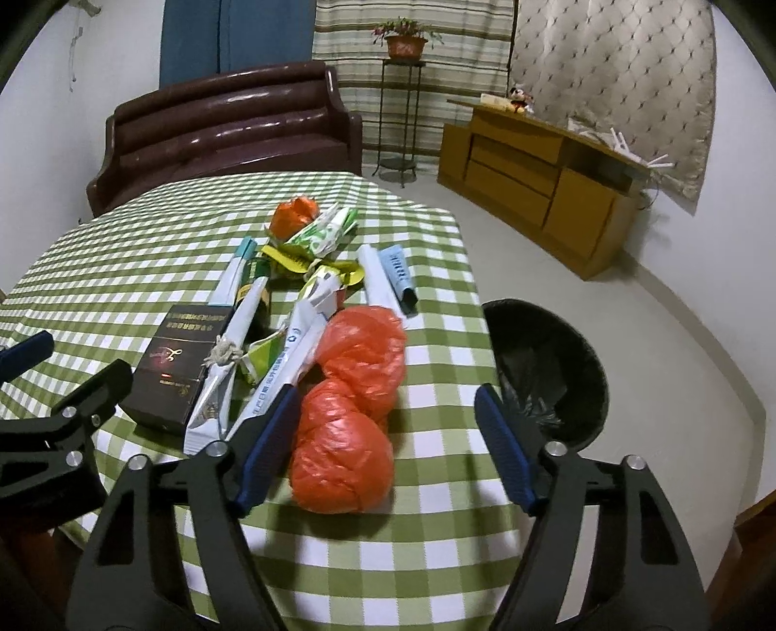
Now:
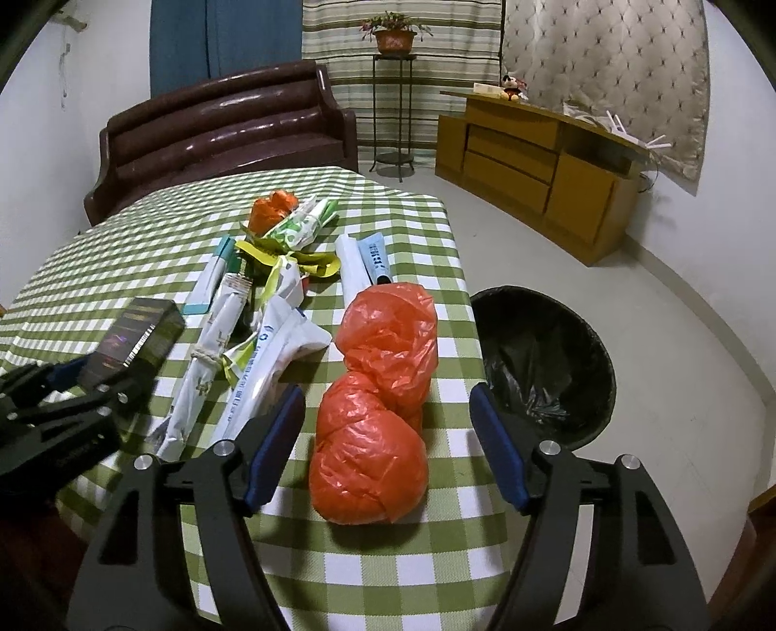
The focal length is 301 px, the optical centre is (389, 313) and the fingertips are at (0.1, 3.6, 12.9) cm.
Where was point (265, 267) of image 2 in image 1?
[289, 272]
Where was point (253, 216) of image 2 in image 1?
[276, 220]
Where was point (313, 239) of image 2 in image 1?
[335, 247]
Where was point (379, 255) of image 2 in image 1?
[402, 267]
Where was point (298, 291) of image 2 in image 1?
[332, 299]
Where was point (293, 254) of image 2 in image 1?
[320, 261]
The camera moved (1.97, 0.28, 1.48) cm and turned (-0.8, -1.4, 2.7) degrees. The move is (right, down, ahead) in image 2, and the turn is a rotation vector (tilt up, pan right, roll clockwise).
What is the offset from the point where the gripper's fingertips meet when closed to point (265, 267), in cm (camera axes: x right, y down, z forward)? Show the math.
Same point in image 1: (289, 272)
Lens distortion: too large to triangulate
Depth by eye: about 19.8 cm
Right of the camera: about -8.8 cm
Down from the camera: about -3.3 cm
From the fingertips = (right, down, depth) - fingertips = (-8.8, -3.3, 19.8) - (0.1, 3.6, 12.9) = (-8.9, -6.9, 6.9) cm
Would closing now pinch that exact spot? no
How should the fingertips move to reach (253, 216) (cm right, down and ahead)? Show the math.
Same point in image 1: (276, 220)
Lens distortion: too large to triangulate
Depth by eye: about 23.8 cm
Right of the camera: about -12.1 cm
Down from the camera: about -8.7 cm
From the fingertips = (right, down, depth) - fingertips = (-12.1, -8.7, 23.8) - (0.1, 3.6, 12.9) = (-12.2, -12.3, 10.9) cm
Would closing now pinch that exact spot? no
